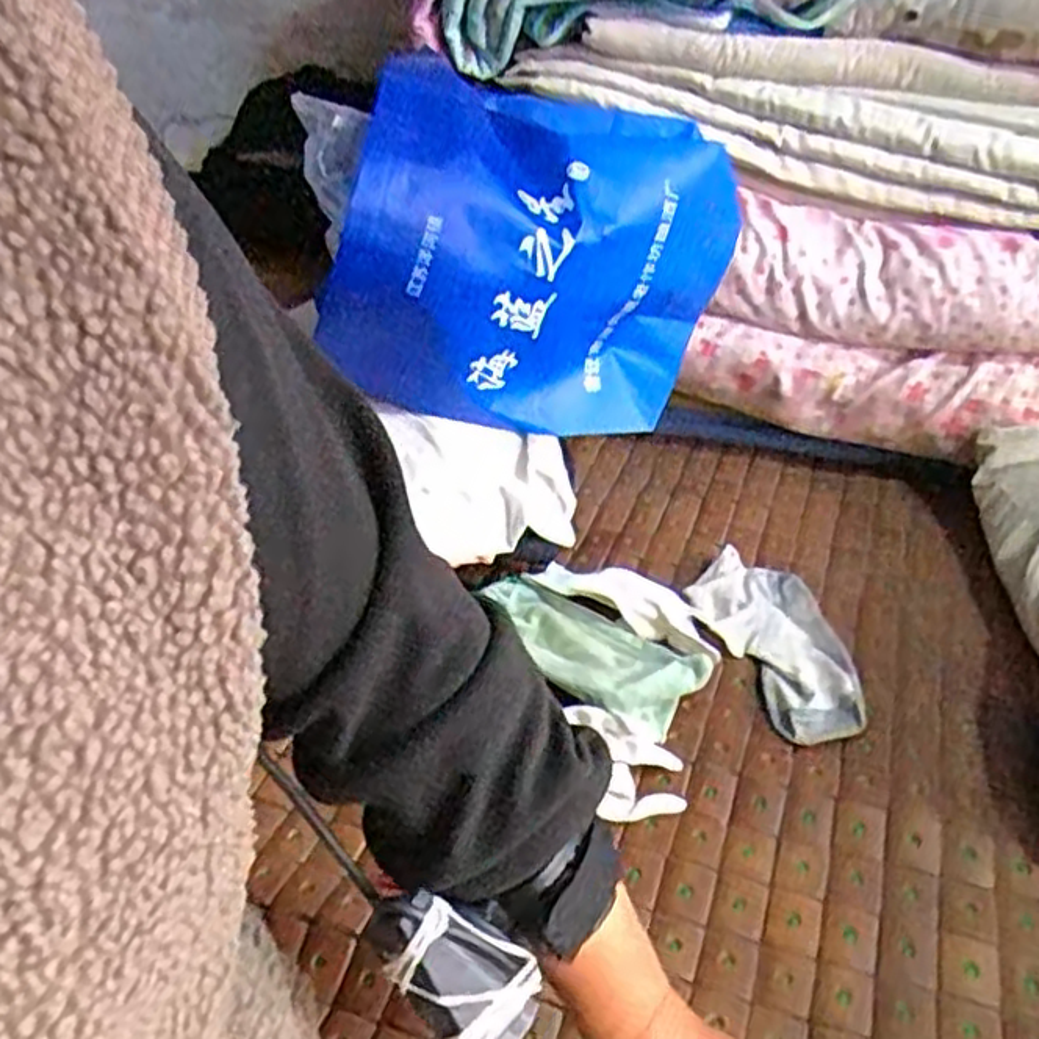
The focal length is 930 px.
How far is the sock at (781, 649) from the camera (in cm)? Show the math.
Opposite edges: (719, 552), (851, 737)
Physical size ≈ 17.9 cm
Size in pixels = √((851 - 719)² + (737 - 552)²) = 227 px
Distance = focal length · physical size / size in pixels = 930 · 17.9 / 227 = 73.3 cm
